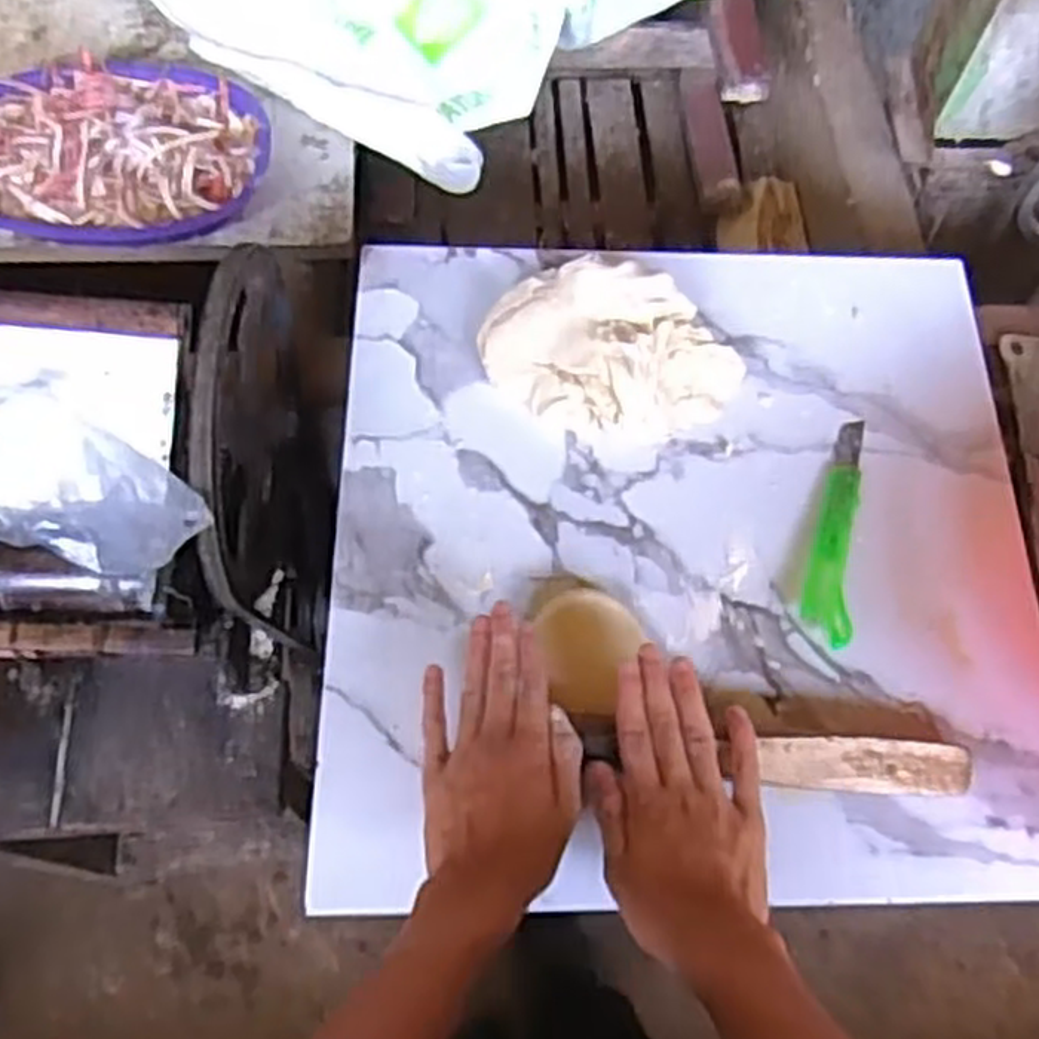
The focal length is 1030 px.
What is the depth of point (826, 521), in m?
0.737
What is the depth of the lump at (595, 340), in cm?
77.2
